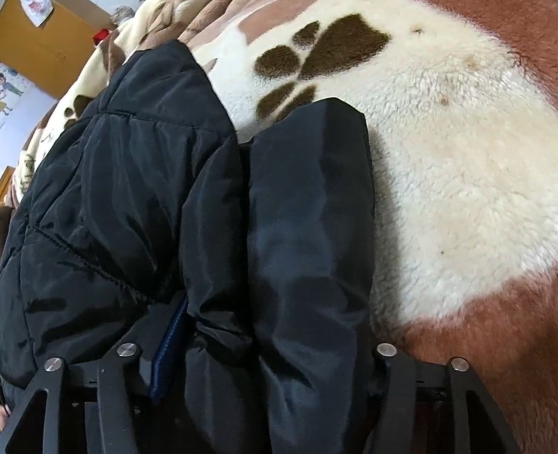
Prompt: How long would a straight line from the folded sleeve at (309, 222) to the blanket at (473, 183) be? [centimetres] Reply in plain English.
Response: The actual distance between the folded sleeve at (309, 222) and the blanket at (473, 183) is close to 6.6 cm.

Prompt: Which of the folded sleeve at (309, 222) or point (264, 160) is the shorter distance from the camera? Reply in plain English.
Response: Weighing the folded sleeve at (309, 222) against point (264, 160) for camera distance, the nearer is the folded sleeve at (309, 222).

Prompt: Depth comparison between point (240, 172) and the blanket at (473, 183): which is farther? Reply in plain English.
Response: As for point (240, 172) and the blanket at (473, 183), the farther away is point (240, 172).

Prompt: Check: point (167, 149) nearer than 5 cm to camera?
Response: No.

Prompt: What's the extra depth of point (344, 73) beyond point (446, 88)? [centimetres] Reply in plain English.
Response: Depth-wise, point (344, 73) exceeds point (446, 88) by 4.6 cm.

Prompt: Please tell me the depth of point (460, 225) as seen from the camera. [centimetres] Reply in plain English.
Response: Measured from the camera, point (460, 225) is 8.1 cm away.

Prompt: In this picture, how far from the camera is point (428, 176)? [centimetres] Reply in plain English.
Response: Point (428, 176) has a depth from the camera of 9.3 cm.

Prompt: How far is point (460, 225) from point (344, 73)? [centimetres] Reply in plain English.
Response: The straight-line distance between point (460, 225) and point (344, 73) is 11.1 cm.

